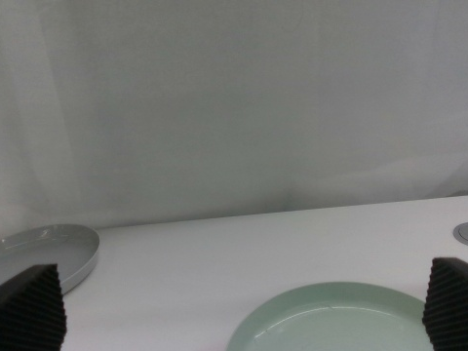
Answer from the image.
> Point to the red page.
I can't spot any red page.
> Is there a green bowl in this image? Yes or no?
Yes.
